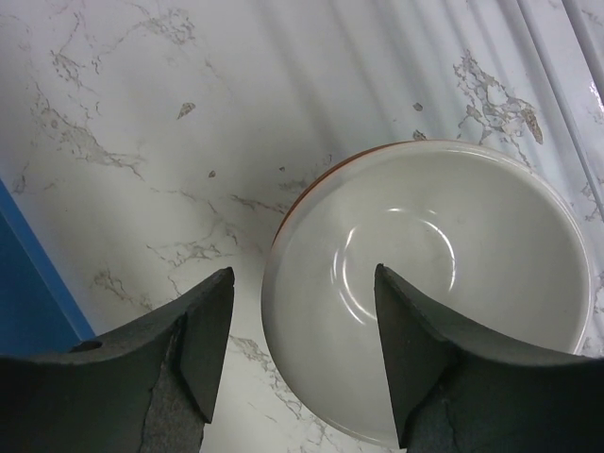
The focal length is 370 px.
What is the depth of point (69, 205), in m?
0.22
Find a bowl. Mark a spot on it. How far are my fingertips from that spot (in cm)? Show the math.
Where the fingertips would meet: at (303, 274), depth ≈ 14.9 cm
Bowl: at (456, 216), depth ≈ 16.9 cm
Forward = object depth - fingertip depth = 16.9 - 14.9 = 2.0 cm
Right of the fingertips ≈ 7.0 cm
Down from the fingertips ≈ -2.4 cm
Distance = sqrt(forward^2 + right^2 + down^2) = sqrt(2.0^2 + 7.0^2 + (-2.4)^2) = 7.7 cm
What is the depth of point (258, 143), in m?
0.20
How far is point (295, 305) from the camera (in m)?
0.16
